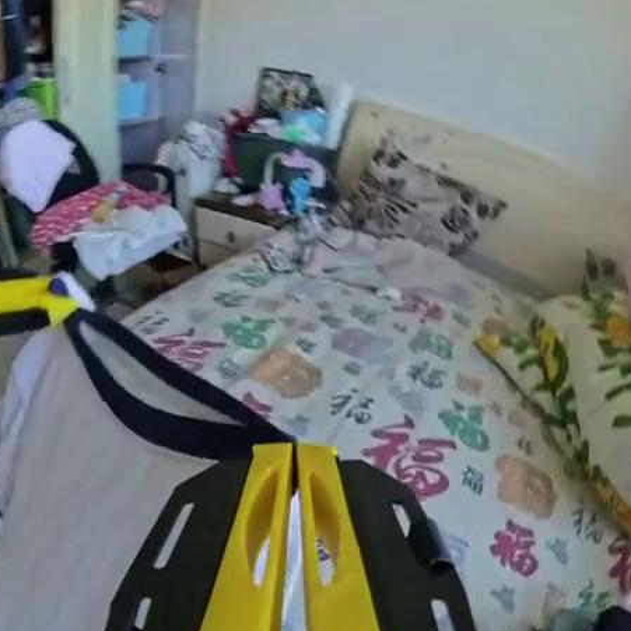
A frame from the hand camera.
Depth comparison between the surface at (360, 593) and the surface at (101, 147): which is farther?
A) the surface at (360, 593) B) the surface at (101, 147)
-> B
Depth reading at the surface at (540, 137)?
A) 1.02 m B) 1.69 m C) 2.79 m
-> B
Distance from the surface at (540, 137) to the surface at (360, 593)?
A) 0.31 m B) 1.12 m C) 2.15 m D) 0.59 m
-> C
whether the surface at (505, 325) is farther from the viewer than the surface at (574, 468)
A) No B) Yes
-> B
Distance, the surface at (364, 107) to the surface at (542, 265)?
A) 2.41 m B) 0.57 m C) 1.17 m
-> C
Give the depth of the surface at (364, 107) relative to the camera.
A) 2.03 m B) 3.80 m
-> A
